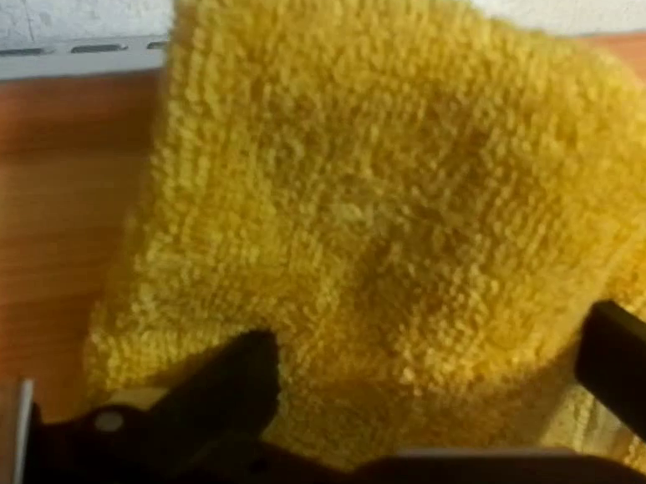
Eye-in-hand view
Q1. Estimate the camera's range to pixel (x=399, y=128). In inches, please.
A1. That's 4.5 inches.

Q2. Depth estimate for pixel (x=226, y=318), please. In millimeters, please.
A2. I'd say 129 millimeters.

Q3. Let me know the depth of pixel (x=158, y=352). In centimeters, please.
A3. 12.8 centimeters.

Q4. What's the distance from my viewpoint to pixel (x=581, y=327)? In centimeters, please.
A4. Roughly 13.3 centimeters.

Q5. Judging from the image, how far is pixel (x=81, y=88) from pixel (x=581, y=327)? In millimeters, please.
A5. ~115 millimeters

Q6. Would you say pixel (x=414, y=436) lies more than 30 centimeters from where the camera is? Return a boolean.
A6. false

